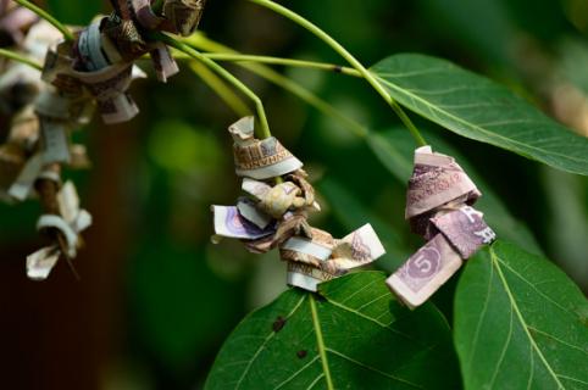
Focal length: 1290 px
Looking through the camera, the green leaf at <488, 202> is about 67.5 centimeters away.
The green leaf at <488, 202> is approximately 5.8 centimeters in width.
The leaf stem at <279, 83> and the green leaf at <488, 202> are 12.6 centimeters apart.
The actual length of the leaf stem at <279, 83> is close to 10.7 centimeters.
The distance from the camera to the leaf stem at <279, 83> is 68.4 centimeters.
